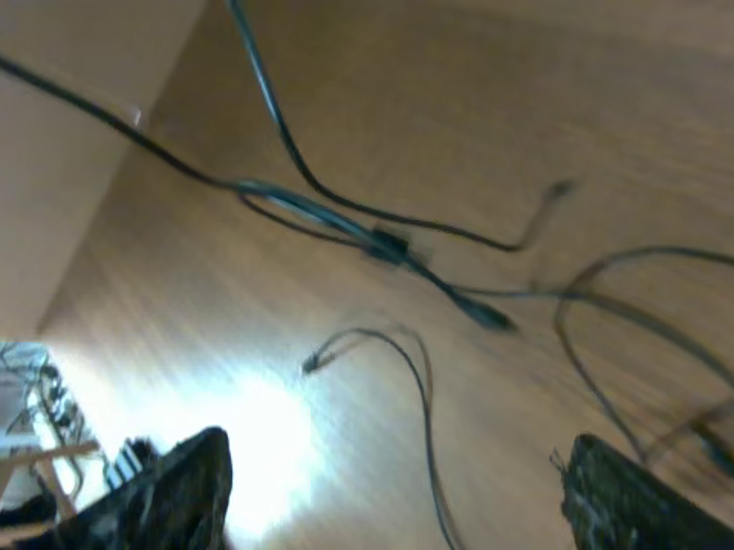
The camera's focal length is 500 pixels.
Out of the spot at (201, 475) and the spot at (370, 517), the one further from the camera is the spot at (370, 517).
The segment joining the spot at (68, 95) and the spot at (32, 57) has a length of 0.06 meters.
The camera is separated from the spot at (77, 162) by 0.76 meters.
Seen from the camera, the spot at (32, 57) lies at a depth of 0.67 meters.
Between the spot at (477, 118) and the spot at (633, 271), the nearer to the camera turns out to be the spot at (633, 271).
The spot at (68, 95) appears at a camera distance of 0.71 meters.
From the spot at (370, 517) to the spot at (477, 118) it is 0.36 meters.
